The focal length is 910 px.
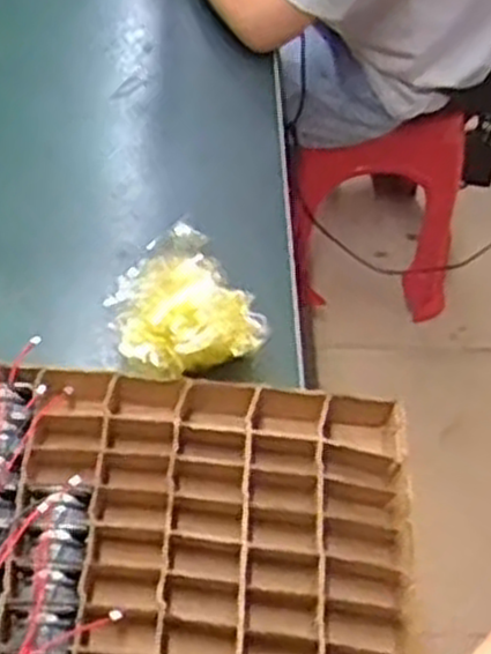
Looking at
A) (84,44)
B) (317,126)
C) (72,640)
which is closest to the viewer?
(72,640)

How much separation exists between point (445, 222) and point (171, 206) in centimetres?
78.6

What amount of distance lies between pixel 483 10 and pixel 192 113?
515 mm

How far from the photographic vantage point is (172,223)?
88.6 centimetres

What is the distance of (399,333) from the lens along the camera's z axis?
1649 millimetres

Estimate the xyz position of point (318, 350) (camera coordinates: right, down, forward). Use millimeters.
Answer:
(129, 41, 1671)

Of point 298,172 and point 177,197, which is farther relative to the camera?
point 298,172

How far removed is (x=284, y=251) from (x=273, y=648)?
34.3 centimetres

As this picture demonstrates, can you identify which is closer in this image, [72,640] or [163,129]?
[72,640]

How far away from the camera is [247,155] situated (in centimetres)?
91.4

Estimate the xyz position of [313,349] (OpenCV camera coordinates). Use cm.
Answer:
(11.9, 3.9, 165.5)

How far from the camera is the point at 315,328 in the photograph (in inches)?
64.90

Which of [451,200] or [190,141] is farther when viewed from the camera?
[451,200]

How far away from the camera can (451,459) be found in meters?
1.648

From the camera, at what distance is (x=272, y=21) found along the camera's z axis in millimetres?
958

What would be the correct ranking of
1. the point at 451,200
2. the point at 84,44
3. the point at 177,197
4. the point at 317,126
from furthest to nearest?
the point at 451,200 > the point at 317,126 > the point at 84,44 > the point at 177,197

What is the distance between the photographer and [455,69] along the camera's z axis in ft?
4.522

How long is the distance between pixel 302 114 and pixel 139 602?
0.851 m

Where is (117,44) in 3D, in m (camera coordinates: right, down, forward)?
(-0.149, -0.330, 1.040)

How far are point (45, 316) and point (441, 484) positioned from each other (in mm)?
993

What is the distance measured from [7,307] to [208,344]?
0.700 ft

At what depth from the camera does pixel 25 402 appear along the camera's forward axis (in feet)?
2.314

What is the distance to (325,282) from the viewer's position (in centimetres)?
160.4
